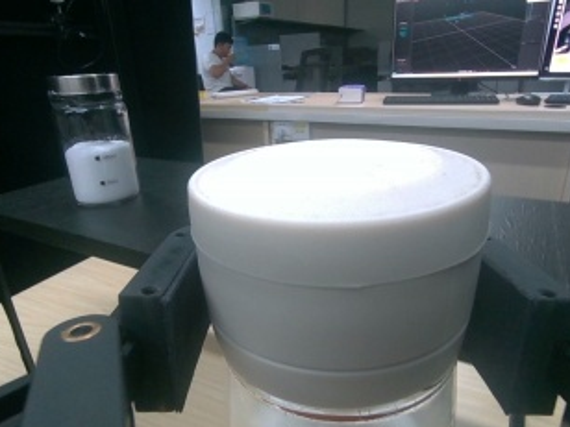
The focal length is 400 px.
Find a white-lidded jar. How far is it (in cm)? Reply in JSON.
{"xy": [341, 278], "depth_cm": 5.9}
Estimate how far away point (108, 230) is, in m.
0.284
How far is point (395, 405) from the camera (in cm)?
7.2
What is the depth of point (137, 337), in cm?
7.2
